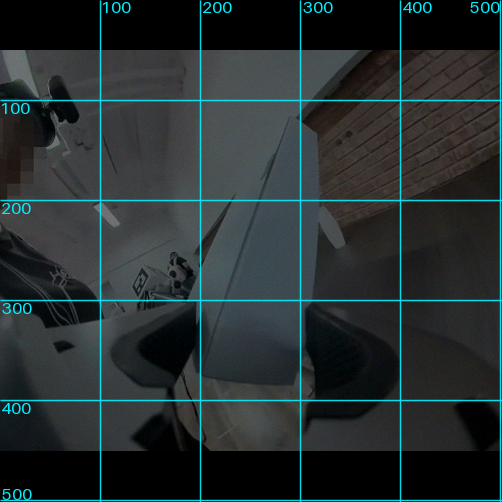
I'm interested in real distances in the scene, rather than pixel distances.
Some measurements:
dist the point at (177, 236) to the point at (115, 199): 1.99 m
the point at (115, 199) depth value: 2.45 m
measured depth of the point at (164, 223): 4.07 m
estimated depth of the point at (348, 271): 0.48 m
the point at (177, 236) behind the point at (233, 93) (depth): 3.47 m
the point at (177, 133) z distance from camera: 1.59 m
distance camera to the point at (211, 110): 0.97 m
